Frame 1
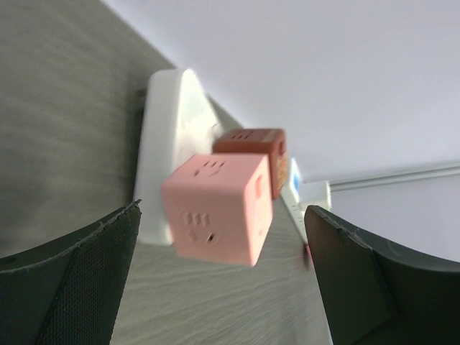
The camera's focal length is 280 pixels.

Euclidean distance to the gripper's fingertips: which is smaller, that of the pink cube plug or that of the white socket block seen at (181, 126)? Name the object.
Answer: The pink cube plug.
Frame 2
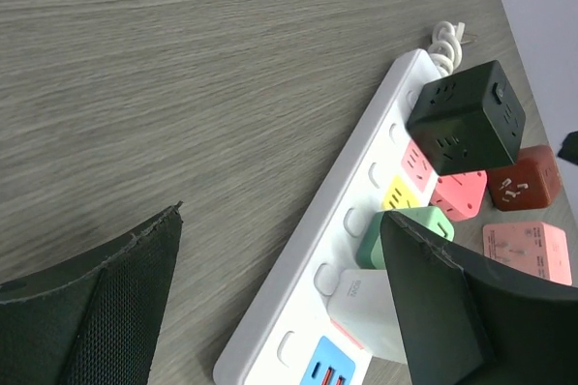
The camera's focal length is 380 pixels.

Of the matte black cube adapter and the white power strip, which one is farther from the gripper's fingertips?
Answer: The matte black cube adapter.
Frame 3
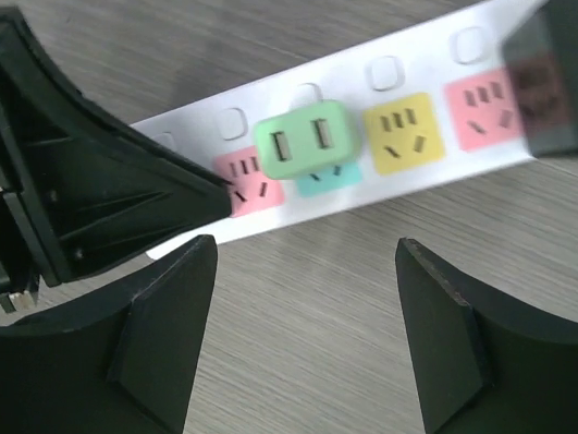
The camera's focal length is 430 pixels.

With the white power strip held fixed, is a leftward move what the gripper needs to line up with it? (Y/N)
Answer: N.
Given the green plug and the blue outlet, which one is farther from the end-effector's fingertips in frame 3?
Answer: The blue outlet.
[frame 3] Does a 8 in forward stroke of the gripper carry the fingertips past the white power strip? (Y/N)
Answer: Y.
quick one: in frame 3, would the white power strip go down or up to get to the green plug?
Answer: Down.
